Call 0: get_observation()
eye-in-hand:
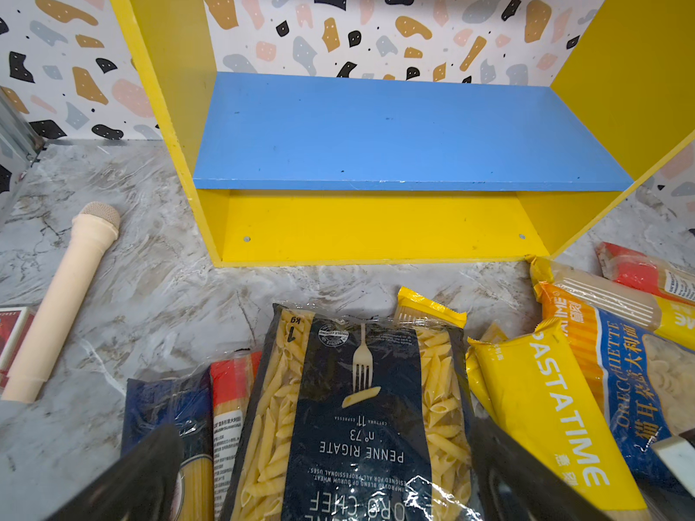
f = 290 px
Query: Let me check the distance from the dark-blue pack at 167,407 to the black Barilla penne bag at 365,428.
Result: Approx. 19.2 cm
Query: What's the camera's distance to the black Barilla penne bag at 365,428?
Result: Approx. 23.4 cm
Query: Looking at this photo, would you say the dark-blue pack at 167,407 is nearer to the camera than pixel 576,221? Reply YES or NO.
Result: YES
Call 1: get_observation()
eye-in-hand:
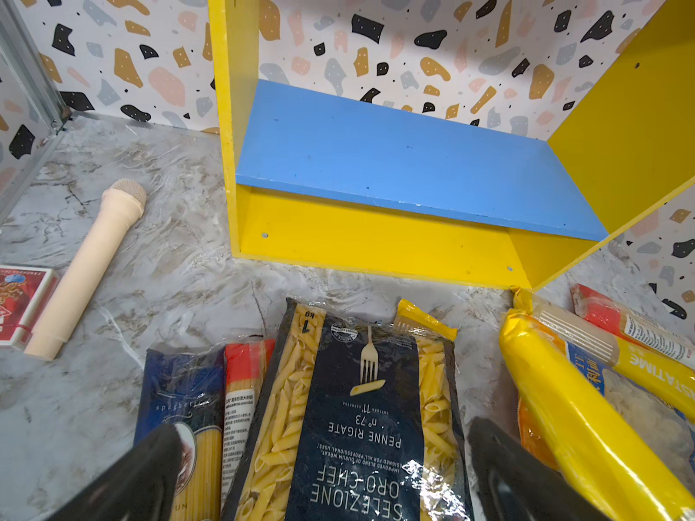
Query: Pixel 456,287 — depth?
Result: Approx. 49.6 cm
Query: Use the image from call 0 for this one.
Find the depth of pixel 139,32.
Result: Approx. 18.7 cm
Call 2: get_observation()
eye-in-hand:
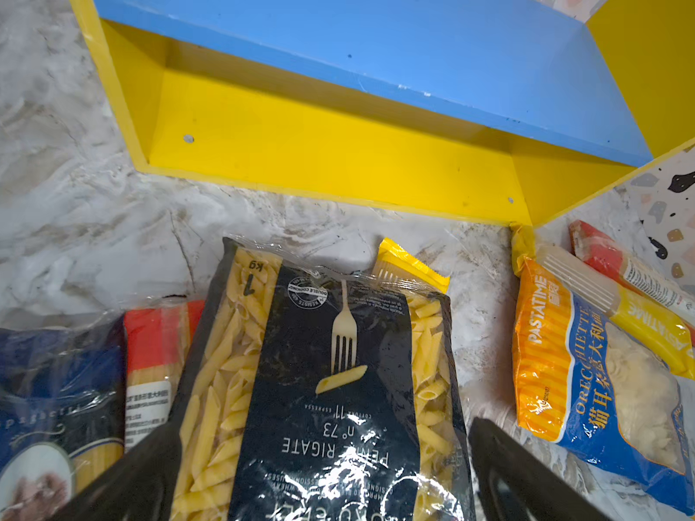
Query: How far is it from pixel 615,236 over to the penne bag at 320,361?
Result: Approx. 59.6 cm
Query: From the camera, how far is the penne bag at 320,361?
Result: Approx. 19.2 cm
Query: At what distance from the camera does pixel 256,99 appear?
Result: Approx. 33.7 cm
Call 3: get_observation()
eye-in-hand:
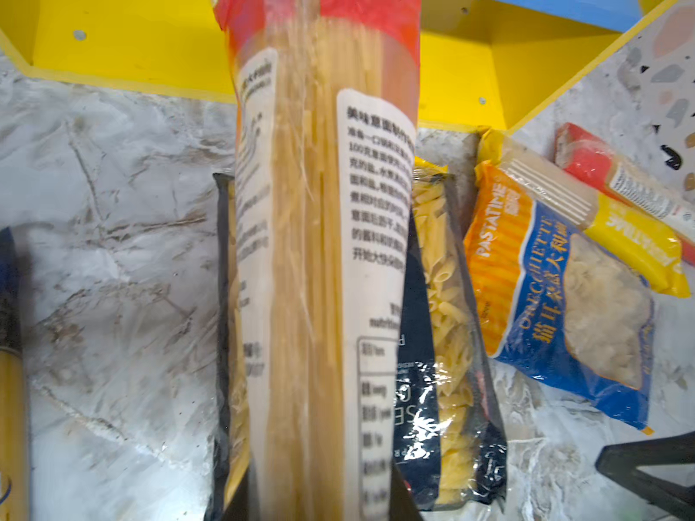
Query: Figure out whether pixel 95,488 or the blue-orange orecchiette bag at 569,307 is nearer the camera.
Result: Pixel 95,488
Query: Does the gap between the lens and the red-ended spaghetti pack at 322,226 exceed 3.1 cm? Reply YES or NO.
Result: YES
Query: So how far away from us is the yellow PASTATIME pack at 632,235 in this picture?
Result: Approx. 36.9 cm
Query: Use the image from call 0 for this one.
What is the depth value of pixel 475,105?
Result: Approx. 42.0 cm
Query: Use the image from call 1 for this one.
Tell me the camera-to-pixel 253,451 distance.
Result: Approx. 24.1 cm
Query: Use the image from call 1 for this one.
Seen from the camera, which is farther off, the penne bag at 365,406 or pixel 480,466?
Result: The penne bag at 365,406
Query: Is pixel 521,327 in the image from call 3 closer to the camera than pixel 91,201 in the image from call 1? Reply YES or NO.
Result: YES
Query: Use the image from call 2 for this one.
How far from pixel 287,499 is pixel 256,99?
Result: Approx. 35.5 cm
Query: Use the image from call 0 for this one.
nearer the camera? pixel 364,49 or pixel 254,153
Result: Pixel 254,153
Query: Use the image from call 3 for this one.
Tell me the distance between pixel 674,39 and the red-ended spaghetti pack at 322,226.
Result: Approx. 79.5 cm
